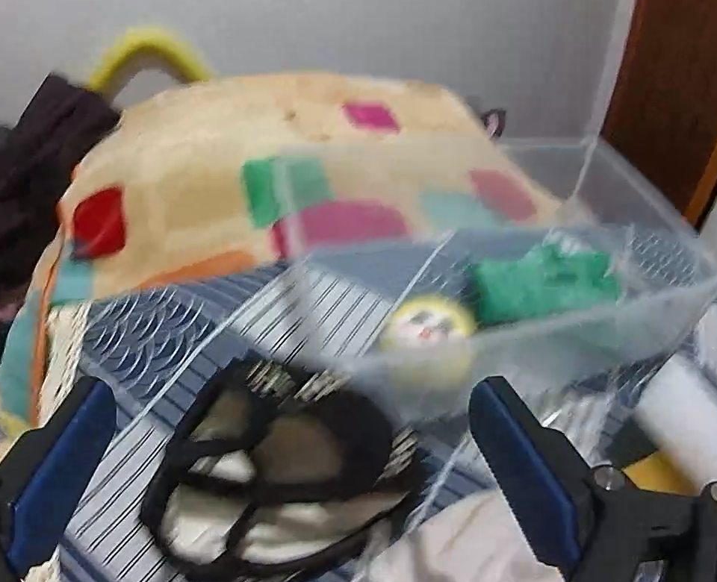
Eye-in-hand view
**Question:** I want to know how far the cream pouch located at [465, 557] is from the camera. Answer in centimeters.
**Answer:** 16.3 cm

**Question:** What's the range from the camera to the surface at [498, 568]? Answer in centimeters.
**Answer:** 15.3 cm

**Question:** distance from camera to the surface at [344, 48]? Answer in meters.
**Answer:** 1.454 m

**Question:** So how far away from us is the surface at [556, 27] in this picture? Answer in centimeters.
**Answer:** 167.9 cm

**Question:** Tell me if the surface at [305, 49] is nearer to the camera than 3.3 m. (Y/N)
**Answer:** Y

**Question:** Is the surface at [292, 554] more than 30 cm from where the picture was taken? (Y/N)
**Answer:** N

